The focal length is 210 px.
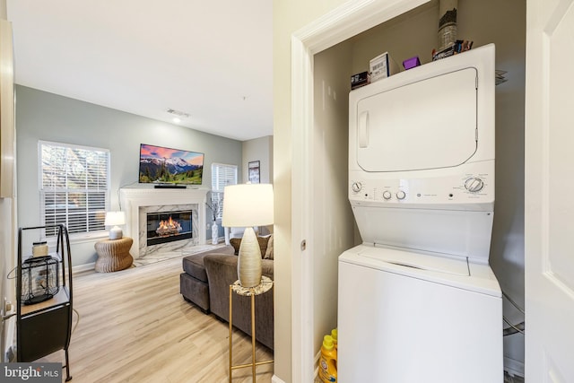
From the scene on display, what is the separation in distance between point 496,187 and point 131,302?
345cm

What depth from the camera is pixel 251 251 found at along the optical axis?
4.28 ft

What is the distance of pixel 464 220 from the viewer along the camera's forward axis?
3.40 feet

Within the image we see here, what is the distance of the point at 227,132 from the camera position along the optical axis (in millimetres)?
5258

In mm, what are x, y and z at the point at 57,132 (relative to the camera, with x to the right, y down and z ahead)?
(-3468, -896, 3217)

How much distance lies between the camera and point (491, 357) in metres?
0.79

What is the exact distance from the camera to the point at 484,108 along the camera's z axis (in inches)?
35.3

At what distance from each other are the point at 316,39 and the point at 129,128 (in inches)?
166

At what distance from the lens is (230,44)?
2154mm

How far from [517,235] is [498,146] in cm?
50

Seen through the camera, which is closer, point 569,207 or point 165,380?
point 569,207

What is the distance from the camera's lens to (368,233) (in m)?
1.36

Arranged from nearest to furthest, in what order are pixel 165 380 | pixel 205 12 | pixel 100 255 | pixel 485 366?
pixel 485 366 < pixel 165 380 < pixel 205 12 < pixel 100 255

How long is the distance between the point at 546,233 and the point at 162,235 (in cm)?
525

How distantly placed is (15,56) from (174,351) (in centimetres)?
349

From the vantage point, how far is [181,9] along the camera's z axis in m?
1.72

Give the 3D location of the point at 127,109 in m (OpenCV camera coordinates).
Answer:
(-2.83, -1.45, 3.78)

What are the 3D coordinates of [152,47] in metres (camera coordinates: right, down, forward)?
(-1.38, -1.47, 2.18)

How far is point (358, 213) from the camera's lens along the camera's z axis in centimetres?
134

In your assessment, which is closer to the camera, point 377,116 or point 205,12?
point 377,116

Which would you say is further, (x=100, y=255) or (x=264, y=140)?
(x=264, y=140)

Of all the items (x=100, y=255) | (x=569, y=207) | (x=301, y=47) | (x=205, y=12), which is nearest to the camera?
(x=569, y=207)

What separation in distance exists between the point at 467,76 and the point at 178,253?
4948 millimetres
